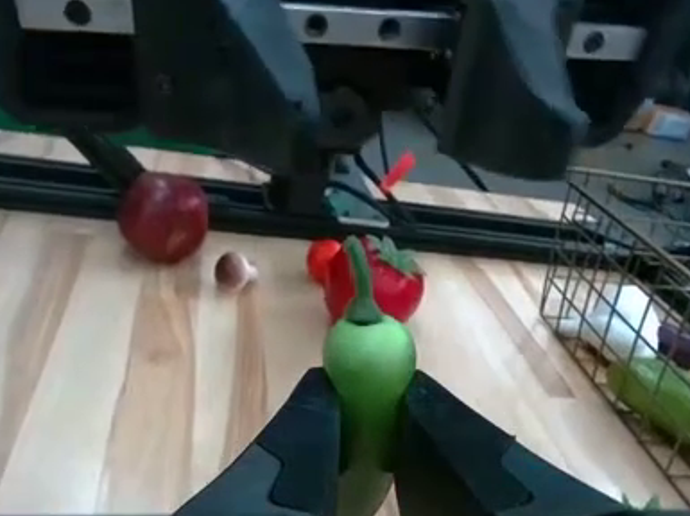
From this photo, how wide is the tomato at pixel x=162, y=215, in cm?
Approx. 6.5 cm.
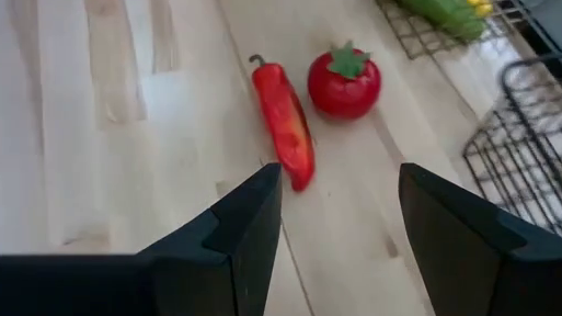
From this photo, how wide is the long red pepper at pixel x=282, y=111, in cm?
Approx. 3.3 cm.
